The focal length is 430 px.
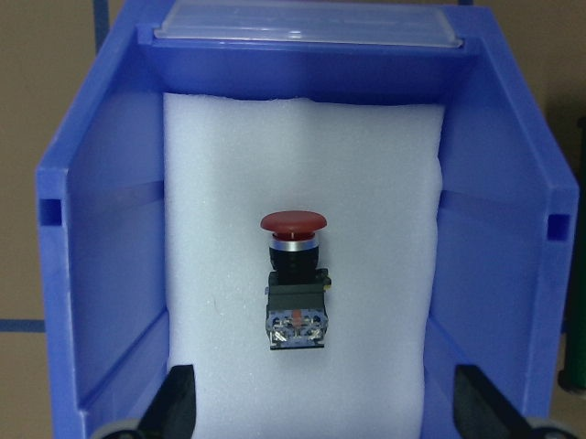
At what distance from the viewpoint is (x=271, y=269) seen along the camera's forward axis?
0.27 metres

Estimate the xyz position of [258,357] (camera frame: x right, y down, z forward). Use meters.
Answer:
(-0.028, 0.091, 0.283)

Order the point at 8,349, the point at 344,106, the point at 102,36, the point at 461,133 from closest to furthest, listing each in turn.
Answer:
the point at 461,133 → the point at 344,106 → the point at 102,36 → the point at 8,349

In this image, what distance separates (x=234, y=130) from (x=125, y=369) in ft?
0.48

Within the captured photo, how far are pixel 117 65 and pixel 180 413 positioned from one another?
0.508ft

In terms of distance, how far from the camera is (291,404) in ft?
0.95

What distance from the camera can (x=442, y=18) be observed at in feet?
0.74

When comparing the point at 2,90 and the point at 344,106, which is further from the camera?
the point at 2,90

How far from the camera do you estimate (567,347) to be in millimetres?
259

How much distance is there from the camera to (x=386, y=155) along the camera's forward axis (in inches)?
10.29

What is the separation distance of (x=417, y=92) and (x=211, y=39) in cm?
11.9

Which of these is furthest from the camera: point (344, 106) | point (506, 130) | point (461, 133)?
point (344, 106)

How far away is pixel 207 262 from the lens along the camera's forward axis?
27.4 cm

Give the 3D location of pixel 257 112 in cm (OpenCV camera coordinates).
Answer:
(-2.6, -6.4, 25.8)

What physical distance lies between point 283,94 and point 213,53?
50 mm

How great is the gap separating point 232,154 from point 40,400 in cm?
25.1

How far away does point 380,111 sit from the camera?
0.26 m

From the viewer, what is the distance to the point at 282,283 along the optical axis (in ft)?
0.82

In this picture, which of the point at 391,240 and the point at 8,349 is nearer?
the point at 391,240

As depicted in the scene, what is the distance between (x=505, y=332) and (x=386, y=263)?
94 mm

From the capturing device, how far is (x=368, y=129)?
0.26m

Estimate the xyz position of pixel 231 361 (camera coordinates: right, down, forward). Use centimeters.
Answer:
(-4.6, 9.5, 28.5)

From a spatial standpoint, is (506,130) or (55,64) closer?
(506,130)
